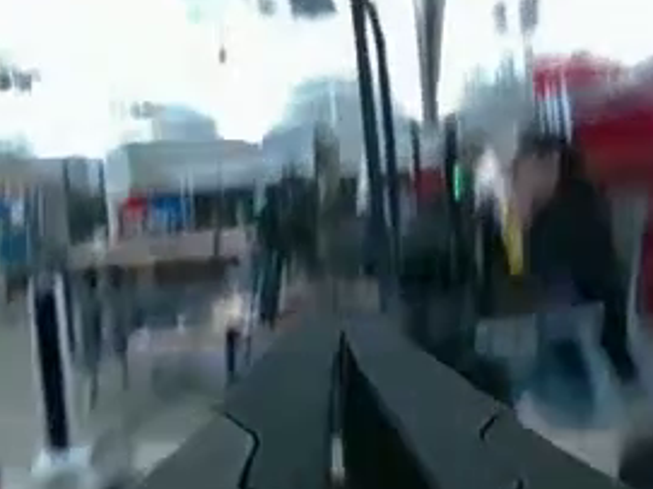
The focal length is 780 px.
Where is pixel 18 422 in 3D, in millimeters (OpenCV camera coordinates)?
(-1396, 806, 3461)

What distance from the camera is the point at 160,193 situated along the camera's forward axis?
3790 mm

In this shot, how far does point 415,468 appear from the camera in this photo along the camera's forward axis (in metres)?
0.07

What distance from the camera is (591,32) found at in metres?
3.13

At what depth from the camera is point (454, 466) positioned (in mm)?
66

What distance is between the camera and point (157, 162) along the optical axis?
12.470 ft

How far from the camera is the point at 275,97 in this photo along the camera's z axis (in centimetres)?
375.2

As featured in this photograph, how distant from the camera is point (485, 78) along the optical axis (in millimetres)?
3209

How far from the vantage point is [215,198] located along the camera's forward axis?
12.323 feet

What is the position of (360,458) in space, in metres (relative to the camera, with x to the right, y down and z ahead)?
(0.004, 0.025, 0.091)

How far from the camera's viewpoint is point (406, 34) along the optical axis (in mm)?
3446

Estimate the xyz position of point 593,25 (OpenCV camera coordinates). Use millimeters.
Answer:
(1051, -868, 3124)

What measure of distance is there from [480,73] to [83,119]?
6.602 feet
